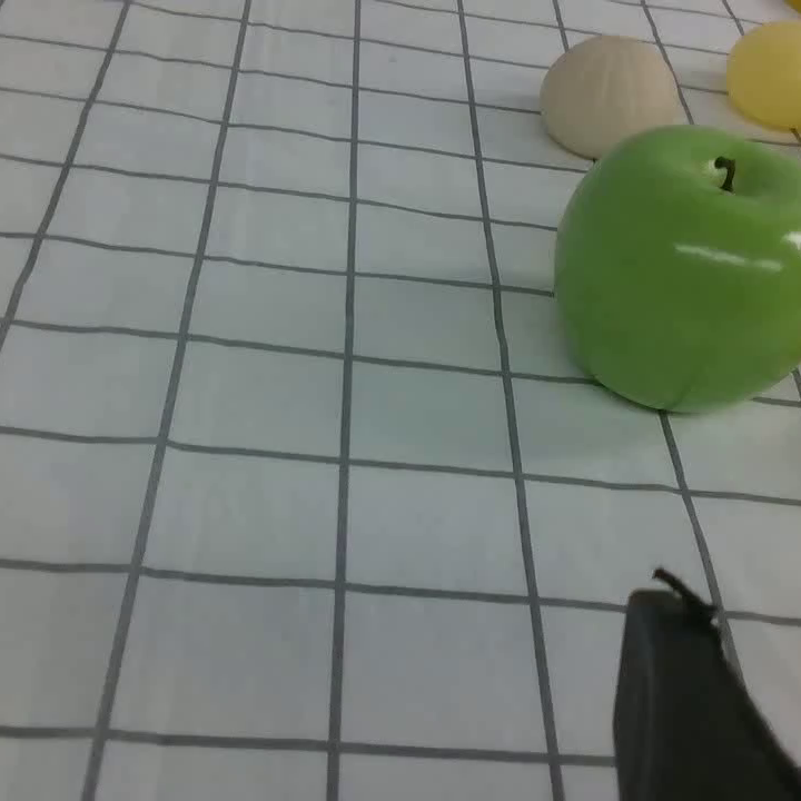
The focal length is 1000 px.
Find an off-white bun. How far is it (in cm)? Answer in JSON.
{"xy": [609, 96], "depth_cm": 38.1}
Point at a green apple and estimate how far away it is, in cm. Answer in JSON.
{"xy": [698, 267], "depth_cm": 26.0}
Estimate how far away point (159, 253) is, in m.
0.318
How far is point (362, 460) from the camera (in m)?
0.272
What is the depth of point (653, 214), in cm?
26.3
